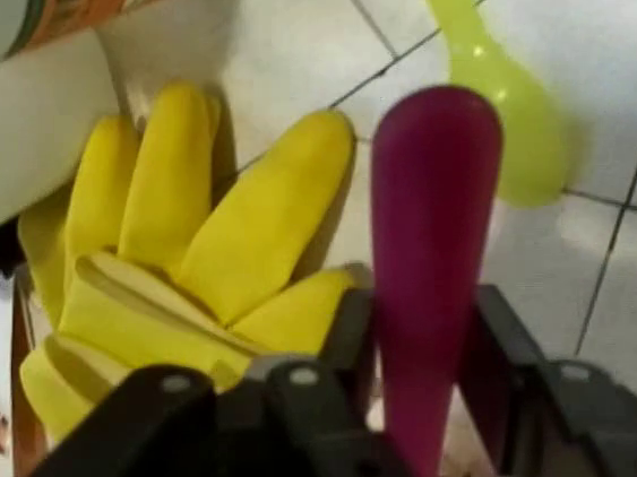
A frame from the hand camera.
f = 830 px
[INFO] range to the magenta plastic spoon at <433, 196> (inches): 5.5
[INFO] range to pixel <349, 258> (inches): 12.3
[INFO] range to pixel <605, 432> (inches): 4.3
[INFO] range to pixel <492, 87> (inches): 10.2
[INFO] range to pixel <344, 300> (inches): 6.4
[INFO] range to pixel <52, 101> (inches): 10.9
